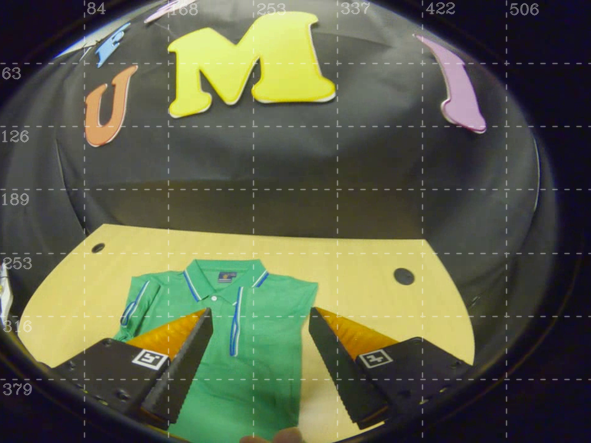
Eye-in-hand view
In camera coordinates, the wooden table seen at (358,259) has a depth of 43 cm.
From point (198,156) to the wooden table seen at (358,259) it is 43 cm.
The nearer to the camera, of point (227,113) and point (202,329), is point (202,329).
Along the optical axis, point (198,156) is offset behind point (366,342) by 26 cm.
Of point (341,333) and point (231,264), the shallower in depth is point (341,333).
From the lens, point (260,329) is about 26 cm away.
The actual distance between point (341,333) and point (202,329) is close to 9 cm.
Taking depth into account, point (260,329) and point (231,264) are 18 cm apart.
